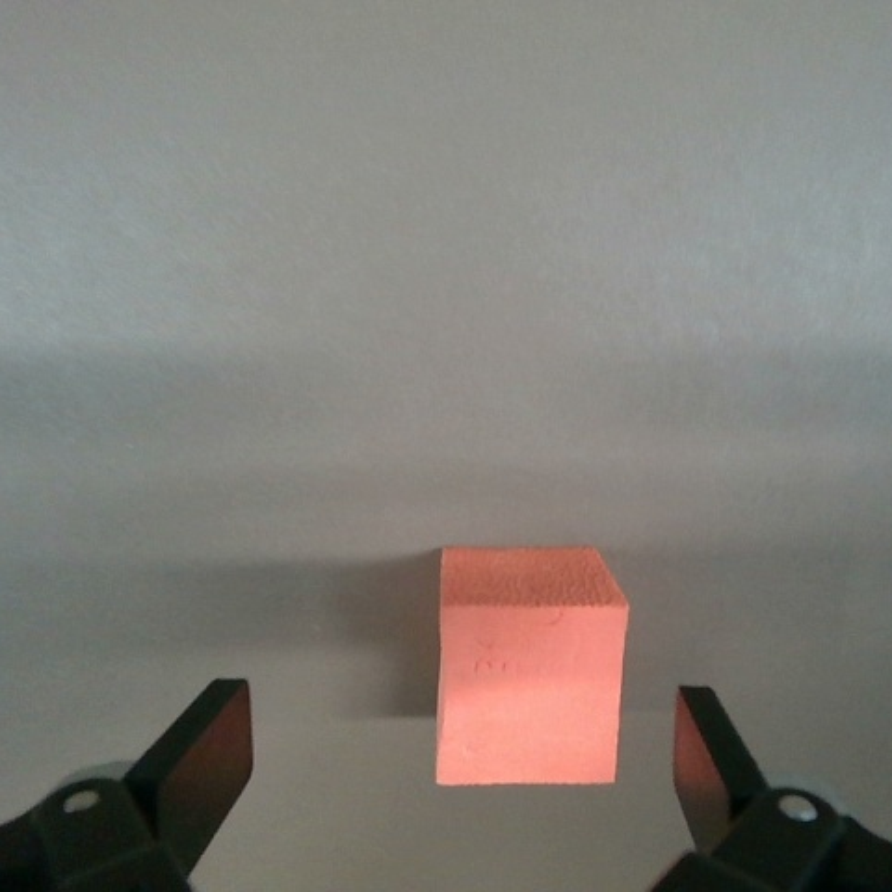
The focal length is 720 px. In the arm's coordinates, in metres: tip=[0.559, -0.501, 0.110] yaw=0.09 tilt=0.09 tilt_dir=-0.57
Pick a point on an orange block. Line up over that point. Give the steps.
Orange block: at (534, 617)
Going straight down, the gripper lands at: (461, 632)
Error right in the picture ≈ 0.022 m
Error up in the picture ≈ 0.003 m
Picture right, in the arm's axes = (cos(yaw), sin(yaw)) = (cos(0.09), sin(0.09)) = (0.996, 0.090)
Picture up, in the arm's axes = (-sin(yaw), cos(yaw)) = (-0.090, 0.996)
Move = error right * picture right + error up * picture up = 0.022 * (0.996, 0.090) + 0.003 * (-0.090, 0.996) = (0.022, 0.005) m
Goal = tip + move = (0.559, -0.501) + (0.022, 0.005) = (0.581, -0.496) m
Distance to move = sqrt(0.022^2 + 0.005^2) = 0.023 m
Lined up already (within 0.02 m)? 0.023 >= 0.02, so no
